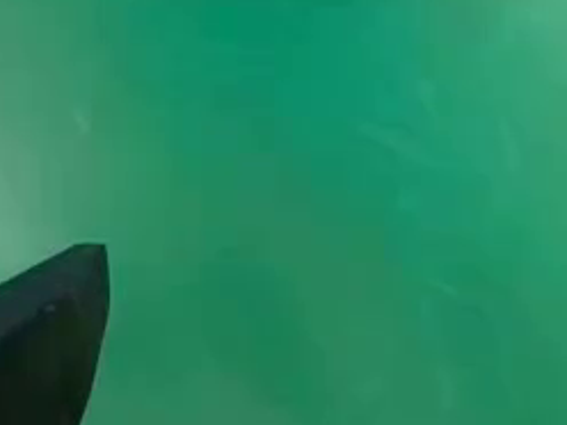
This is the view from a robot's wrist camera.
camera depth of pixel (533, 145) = 0.262 meters
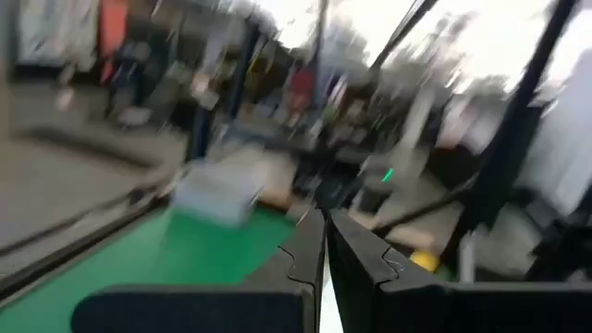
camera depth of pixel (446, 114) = 3.344 meters
